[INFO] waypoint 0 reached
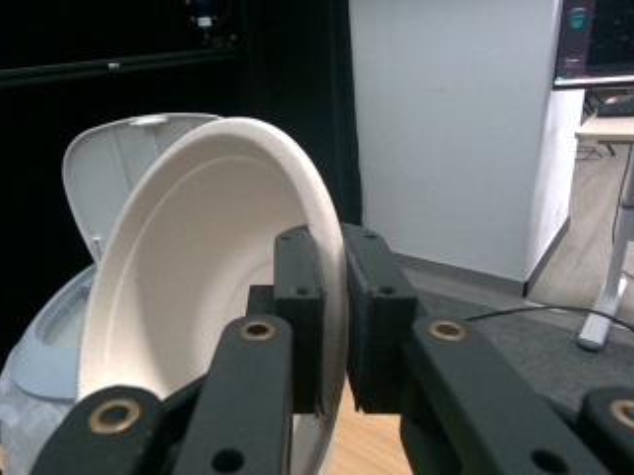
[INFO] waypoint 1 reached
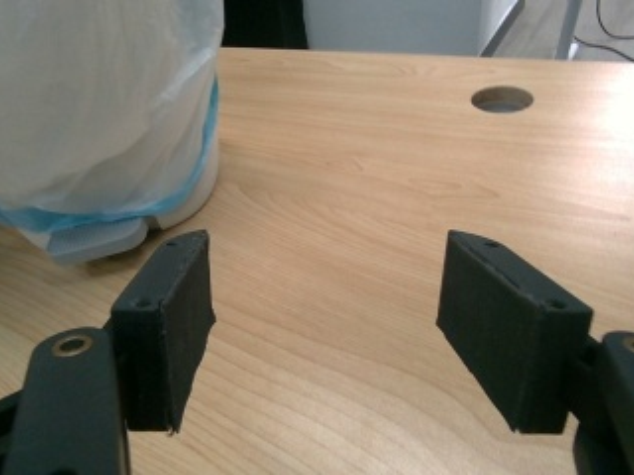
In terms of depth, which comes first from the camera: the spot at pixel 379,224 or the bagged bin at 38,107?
Comparing the spot at pixel 379,224 and the bagged bin at 38,107, the smaller distance from the camera belongs to the bagged bin at 38,107.
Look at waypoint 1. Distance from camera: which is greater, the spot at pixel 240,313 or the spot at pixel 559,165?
Between the spot at pixel 559,165 and the spot at pixel 240,313, the one that lies farther from the camera is the spot at pixel 559,165.
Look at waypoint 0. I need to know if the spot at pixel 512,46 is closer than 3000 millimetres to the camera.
yes
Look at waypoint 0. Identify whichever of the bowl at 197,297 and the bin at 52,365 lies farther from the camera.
When the bowl at 197,297 and the bin at 52,365 are compared by camera distance, the farther is the bin.
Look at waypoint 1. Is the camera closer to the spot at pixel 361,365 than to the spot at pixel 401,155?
yes
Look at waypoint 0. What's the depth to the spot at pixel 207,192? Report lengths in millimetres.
The scene depth at the spot at pixel 207,192 is 188 millimetres.
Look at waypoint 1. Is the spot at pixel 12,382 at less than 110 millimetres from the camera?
no
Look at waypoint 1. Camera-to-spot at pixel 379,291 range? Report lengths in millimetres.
The scene depth at the spot at pixel 379,291 is 251 millimetres.
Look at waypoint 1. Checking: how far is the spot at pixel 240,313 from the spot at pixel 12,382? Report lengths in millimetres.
In the real scene, the spot at pixel 240,313 and the spot at pixel 12,382 are separated by 138 millimetres, point to point.
